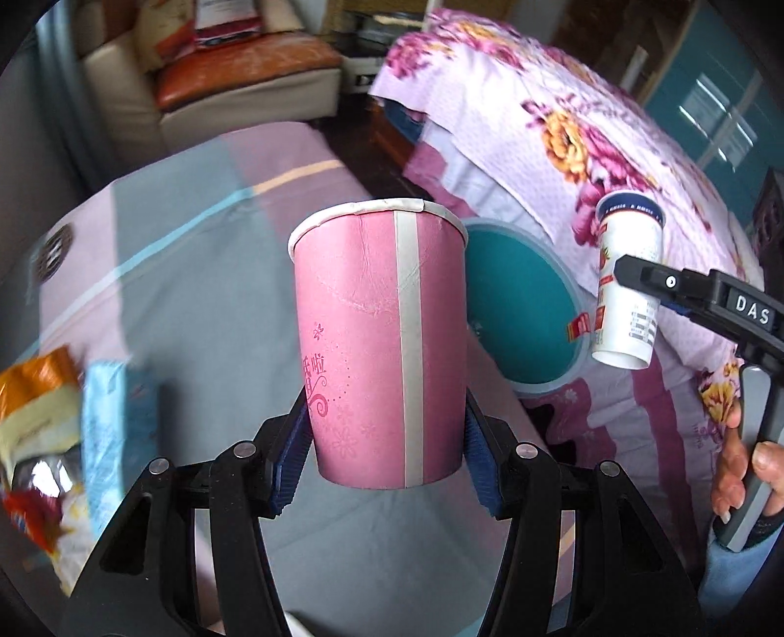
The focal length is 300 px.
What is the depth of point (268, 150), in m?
0.29
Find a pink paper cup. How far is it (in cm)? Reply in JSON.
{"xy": [383, 343], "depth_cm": 8.3}
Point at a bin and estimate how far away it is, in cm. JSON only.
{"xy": [528, 314], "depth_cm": 44.4}
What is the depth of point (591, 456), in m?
0.49
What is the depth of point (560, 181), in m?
0.37
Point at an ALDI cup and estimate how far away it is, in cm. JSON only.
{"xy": [623, 293], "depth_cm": 13.2}
